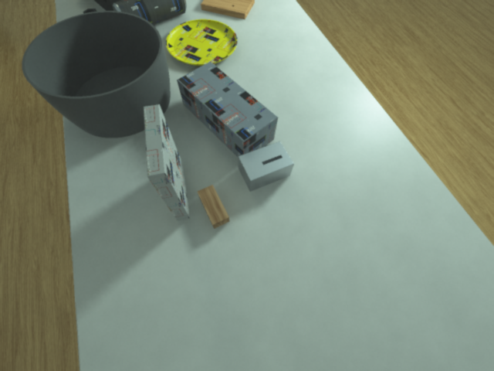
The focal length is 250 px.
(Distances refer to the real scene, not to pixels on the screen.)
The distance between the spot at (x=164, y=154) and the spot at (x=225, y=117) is 13.5 cm.
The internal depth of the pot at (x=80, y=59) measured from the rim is 8.8 cm.
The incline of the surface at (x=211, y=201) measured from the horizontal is 0°.
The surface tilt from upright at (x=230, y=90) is 90°.
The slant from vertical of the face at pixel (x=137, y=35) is 4°.
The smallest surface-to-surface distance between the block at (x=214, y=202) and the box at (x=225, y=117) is 6.1 cm.
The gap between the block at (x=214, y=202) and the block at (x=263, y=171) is 4.4 cm.
